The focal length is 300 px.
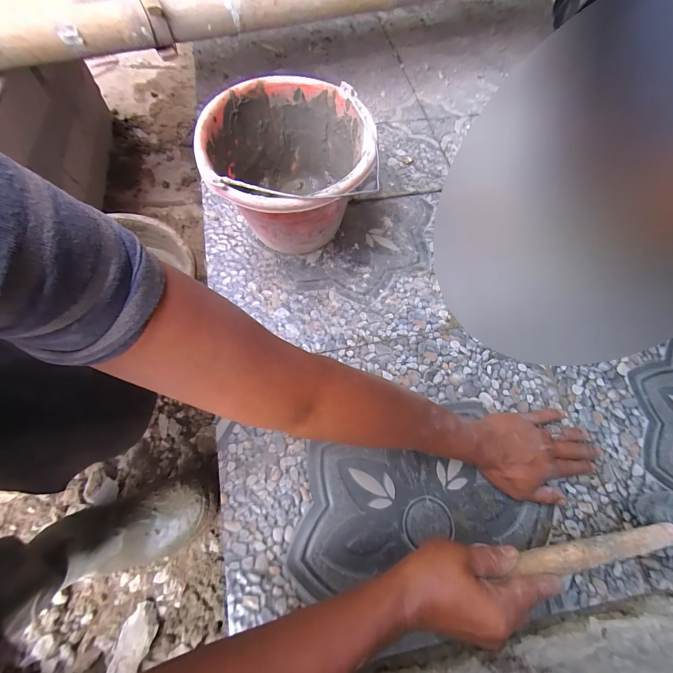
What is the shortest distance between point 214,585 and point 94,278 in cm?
49.8

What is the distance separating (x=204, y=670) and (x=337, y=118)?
24.87 inches

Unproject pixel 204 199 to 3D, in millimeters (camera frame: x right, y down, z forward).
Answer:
(-241, -249, 544)

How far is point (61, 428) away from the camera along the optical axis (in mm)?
284

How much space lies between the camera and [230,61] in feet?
2.32

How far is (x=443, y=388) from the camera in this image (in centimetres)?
44.2

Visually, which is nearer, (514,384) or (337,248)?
(514,384)

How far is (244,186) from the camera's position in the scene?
0.36 meters

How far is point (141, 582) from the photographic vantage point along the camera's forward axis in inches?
18.13

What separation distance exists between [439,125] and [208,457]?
82.0 cm

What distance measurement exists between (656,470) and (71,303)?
2.142 ft

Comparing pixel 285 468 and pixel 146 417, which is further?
pixel 285 468

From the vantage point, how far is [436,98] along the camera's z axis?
2.194 feet

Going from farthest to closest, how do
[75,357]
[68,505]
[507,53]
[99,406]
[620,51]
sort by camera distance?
[507,53], [68,505], [620,51], [99,406], [75,357]

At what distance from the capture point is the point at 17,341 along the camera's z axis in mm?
166

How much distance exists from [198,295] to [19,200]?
9.3 cm

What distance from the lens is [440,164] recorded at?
1.966ft

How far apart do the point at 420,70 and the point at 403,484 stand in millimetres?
858

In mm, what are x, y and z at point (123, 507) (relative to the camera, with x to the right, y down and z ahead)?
(-312, 250, 437)

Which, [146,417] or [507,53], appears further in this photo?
[507,53]

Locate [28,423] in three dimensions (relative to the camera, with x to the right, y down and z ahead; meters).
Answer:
(-0.282, 0.080, 0.273)

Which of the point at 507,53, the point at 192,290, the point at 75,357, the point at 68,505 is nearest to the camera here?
the point at 75,357

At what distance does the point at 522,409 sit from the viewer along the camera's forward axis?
0.43m
